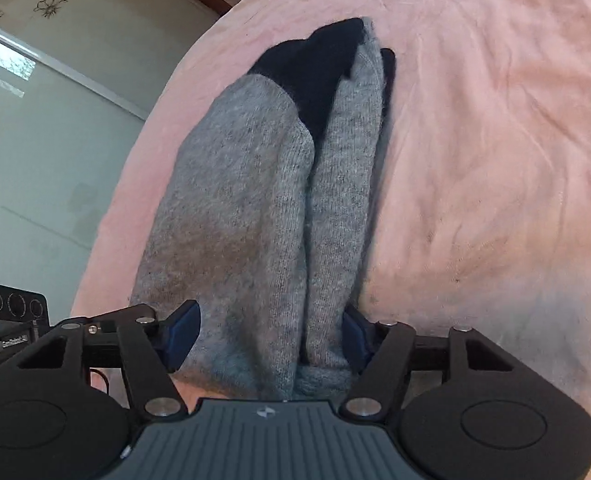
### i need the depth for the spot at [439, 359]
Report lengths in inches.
3.3

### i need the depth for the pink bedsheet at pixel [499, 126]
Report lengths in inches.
5.1

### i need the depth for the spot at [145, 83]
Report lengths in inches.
37.8

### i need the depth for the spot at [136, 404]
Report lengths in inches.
2.2

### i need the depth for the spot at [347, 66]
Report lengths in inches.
7.3

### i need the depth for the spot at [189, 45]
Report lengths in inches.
44.1

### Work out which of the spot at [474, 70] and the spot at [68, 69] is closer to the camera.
spot at [474, 70]

